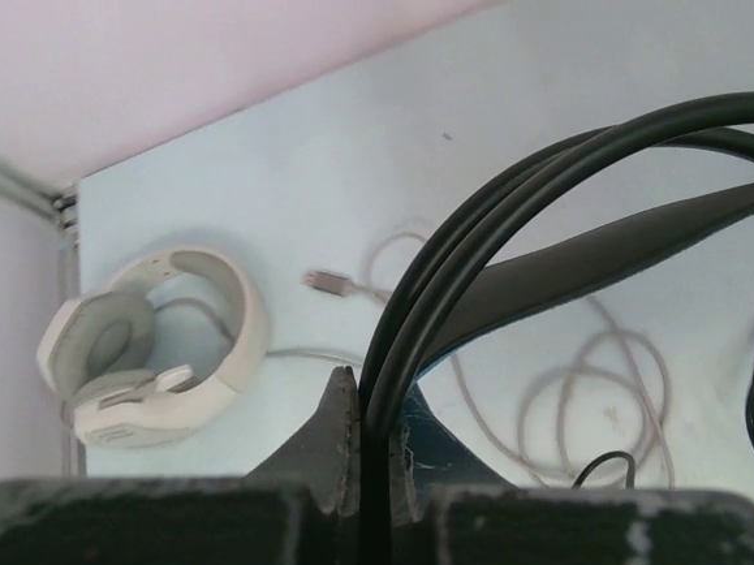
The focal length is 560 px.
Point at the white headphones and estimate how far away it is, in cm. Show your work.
Pixel: (139, 406)
Edge pixels: (69, 402), (256, 292)
Span in pixels = sqrt((256 - 69)^2 + (402 - 292)^2) = 217 px
Actual span: about 18.7 cm
Distance = focal length * actual span / span in pixels = 560 * 18.7 / 217 = 48.3 cm
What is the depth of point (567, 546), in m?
0.032
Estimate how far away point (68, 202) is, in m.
0.707
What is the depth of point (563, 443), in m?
0.442
